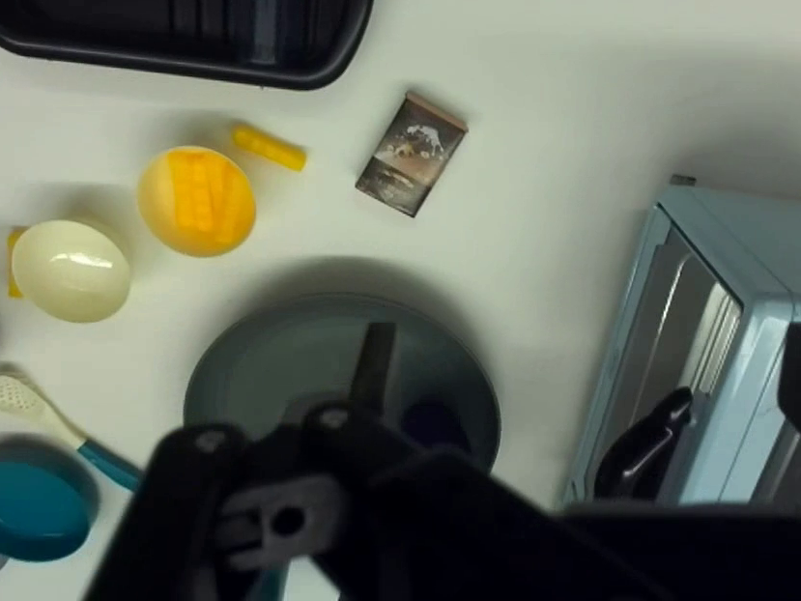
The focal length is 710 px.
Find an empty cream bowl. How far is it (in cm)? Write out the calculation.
Location: (70, 271)
Opposite edges: (8, 271), (131, 271)
Size in the image = 131 - 8 = 123 px
Actual size ≈ 8.4 cm
Distance = focal length × actual size / size in the image = 710 × 8.4 / 123 = 48.5 cm
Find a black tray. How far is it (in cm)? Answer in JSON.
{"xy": [166, 63], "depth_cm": 45.1}
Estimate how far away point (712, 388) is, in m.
0.36
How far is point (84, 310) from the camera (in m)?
0.52
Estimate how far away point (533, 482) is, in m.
0.63
